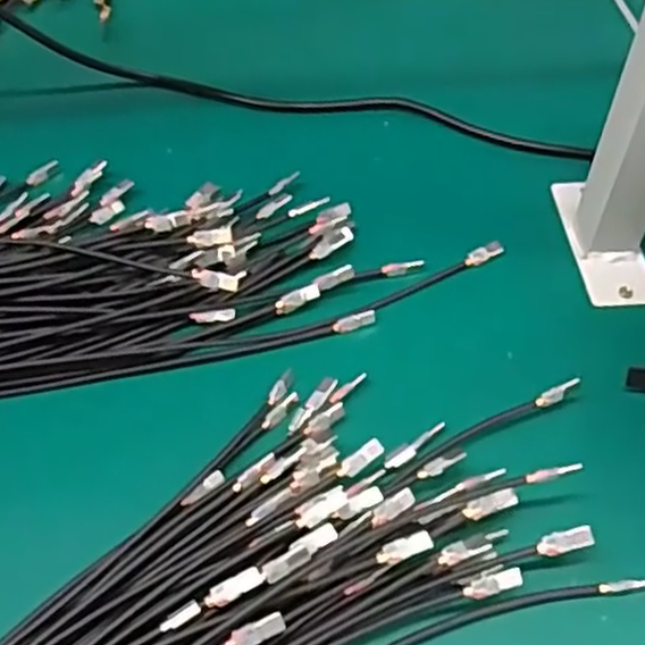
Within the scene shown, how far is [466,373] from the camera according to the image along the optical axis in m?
0.433

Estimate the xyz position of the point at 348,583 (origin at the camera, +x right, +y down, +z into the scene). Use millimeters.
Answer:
(11, 109, 348)

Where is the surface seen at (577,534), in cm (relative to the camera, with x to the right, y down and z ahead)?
(10.9, 9.1, 35.9)

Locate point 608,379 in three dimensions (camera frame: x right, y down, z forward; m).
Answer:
(0.144, 0.029, 0.424)

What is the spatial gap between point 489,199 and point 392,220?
0.214 feet

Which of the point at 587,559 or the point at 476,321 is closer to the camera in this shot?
the point at 587,559

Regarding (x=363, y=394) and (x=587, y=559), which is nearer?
(x=587, y=559)

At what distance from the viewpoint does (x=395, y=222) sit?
1.641 ft

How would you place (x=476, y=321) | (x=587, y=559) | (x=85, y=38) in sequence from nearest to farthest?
(x=587, y=559) → (x=476, y=321) → (x=85, y=38)

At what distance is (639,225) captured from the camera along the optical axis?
463 millimetres

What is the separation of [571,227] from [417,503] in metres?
0.215

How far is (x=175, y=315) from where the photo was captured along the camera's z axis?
1.488ft

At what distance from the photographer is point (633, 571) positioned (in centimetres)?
36.1

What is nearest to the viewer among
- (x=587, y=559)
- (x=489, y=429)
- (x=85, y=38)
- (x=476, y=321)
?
(x=587, y=559)

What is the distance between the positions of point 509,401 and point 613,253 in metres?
0.126

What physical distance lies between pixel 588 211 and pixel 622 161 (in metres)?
0.052

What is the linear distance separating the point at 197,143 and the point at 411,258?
17.8 cm

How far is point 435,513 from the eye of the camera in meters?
0.367

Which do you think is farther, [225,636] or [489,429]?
[489,429]

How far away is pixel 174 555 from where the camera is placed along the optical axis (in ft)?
1.156

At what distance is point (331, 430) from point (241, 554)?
7.8 centimetres

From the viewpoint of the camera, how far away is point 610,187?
446 millimetres

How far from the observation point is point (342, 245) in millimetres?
484
